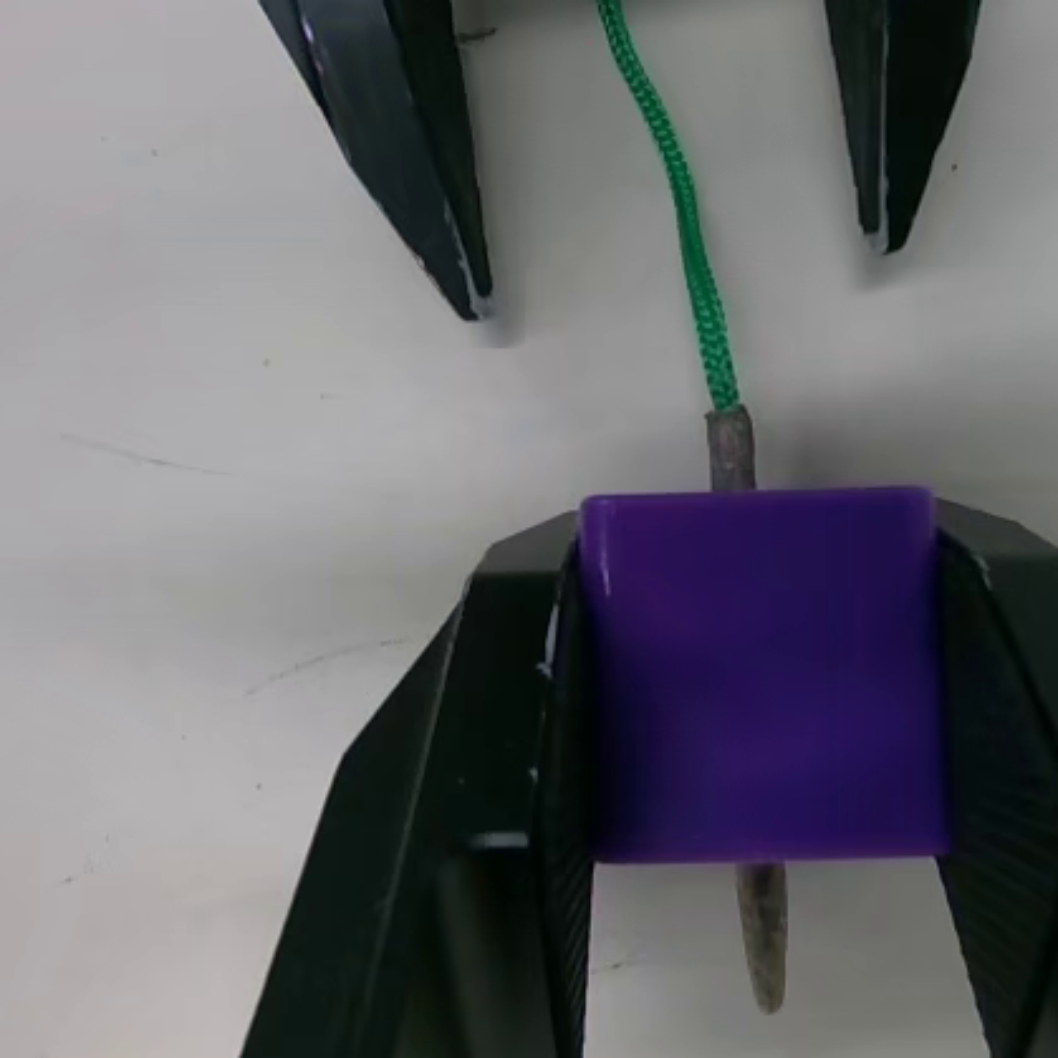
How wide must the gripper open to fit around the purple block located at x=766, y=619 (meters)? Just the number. 0.026
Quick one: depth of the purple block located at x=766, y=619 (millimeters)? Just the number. 76
